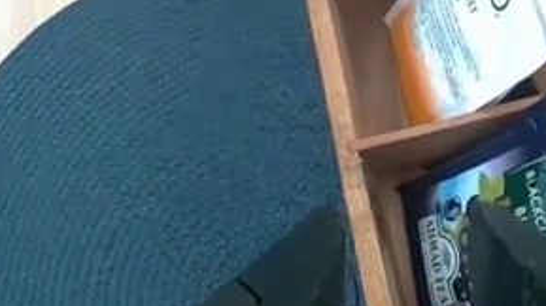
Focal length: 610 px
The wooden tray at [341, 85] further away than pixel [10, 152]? Nope.
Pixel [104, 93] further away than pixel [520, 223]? Yep.
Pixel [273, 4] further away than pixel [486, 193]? Yep.
